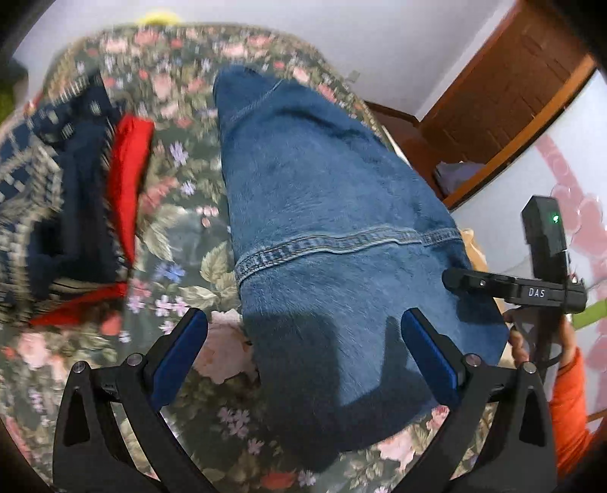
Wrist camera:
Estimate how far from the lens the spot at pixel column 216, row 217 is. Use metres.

Around 0.19 m.

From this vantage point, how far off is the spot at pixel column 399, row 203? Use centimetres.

Around 19 cm.

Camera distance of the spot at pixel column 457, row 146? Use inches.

Around 58 in.

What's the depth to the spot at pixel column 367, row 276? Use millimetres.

Around 135 mm.

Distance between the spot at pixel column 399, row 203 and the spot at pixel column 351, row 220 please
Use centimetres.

Around 6 cm.

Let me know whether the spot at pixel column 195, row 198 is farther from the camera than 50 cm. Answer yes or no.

No.

